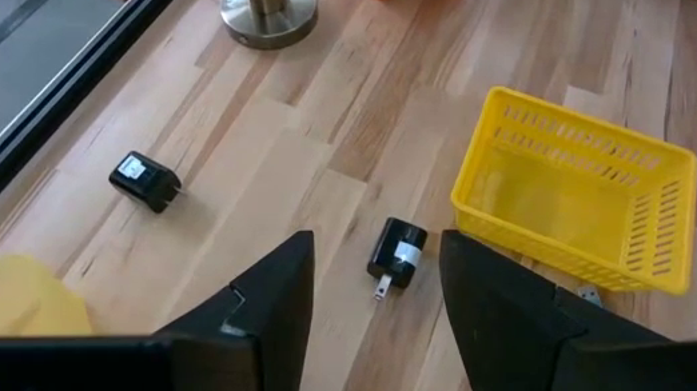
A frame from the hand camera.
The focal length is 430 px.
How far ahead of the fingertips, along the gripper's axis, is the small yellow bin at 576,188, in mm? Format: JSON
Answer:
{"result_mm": 245}
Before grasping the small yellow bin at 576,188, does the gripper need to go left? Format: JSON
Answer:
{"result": false}
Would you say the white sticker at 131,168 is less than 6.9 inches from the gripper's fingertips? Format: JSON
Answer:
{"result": false}
